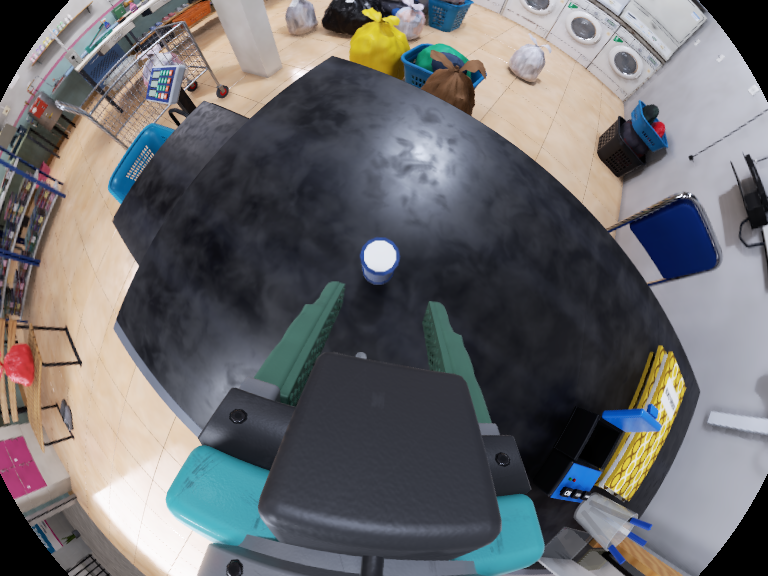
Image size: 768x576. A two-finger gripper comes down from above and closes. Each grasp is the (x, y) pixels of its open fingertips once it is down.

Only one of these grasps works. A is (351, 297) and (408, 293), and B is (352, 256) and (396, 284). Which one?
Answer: B

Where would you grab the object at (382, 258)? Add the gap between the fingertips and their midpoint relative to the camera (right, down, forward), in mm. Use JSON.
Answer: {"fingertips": [[350, 265], [406, 263]], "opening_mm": 51, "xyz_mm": [-5, -21, 233]}

